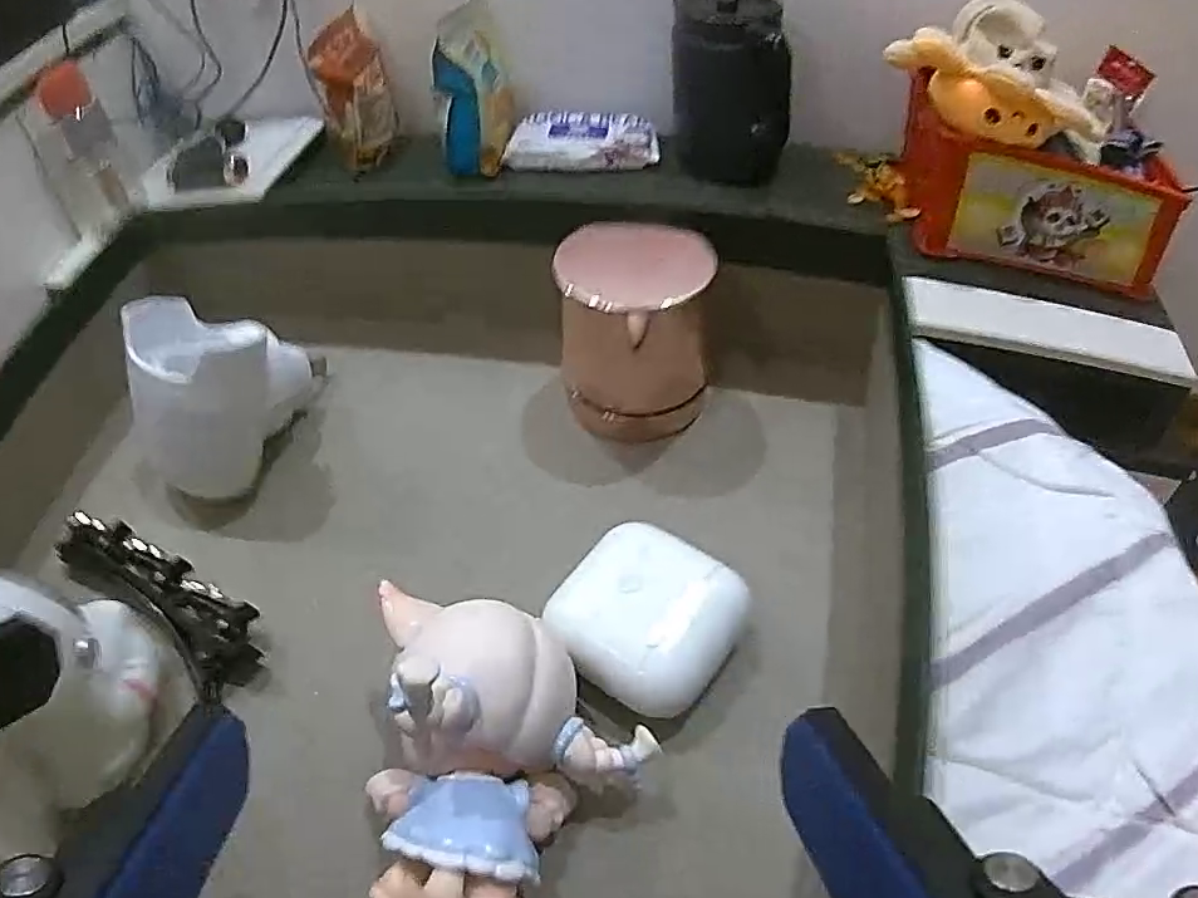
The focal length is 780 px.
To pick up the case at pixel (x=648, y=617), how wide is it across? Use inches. 1.7 inches
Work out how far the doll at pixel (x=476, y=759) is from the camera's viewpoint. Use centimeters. 15.1 centimeters
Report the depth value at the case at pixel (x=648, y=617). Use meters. 0.172 meters
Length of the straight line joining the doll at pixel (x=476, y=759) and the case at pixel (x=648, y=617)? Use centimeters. 5.1 centimeters
